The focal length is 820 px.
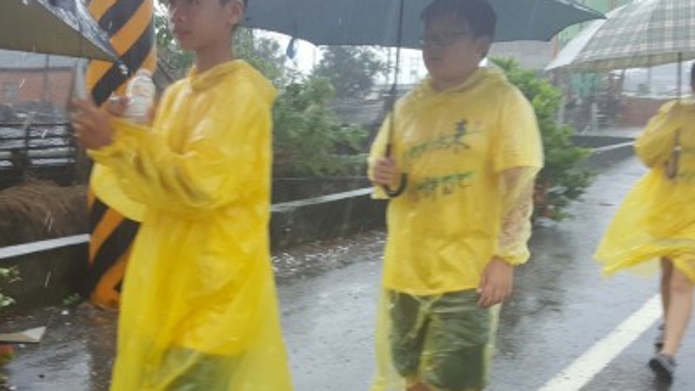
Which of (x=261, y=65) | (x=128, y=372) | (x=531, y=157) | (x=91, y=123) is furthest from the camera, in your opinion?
(x=261, y=65)

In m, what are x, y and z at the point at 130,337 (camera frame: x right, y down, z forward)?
(-0.61, 0.40, 2.25)

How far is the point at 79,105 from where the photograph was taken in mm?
1902

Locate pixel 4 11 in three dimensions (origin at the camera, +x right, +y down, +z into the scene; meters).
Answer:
(-0.75, -0.40, 1.77)

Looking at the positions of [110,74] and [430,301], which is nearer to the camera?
[430,301]

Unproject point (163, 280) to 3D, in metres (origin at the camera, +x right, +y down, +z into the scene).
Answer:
(-0.51, 0.23, 2.22)

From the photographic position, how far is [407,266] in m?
3.06

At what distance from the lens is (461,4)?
118 inches

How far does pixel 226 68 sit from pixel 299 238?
543 centimetres

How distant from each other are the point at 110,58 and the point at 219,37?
1.99ft

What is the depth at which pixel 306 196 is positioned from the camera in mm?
9232

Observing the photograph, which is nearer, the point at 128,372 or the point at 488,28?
the point at 128,372

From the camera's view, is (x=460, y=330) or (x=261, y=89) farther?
(x=460, y=330)

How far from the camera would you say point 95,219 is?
529 cm

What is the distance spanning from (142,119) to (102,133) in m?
0.15

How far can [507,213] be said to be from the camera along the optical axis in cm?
294

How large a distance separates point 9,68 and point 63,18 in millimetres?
5837

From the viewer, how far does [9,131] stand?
7.61 metres

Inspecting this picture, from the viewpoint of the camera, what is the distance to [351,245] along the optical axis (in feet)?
26.0

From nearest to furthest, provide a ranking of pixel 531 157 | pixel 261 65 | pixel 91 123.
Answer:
pixel 91 123 → pixel 531 157 → pixel 261 65

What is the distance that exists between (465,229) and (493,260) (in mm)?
153

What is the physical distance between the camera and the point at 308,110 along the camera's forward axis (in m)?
9.18

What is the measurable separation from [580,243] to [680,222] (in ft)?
12.1
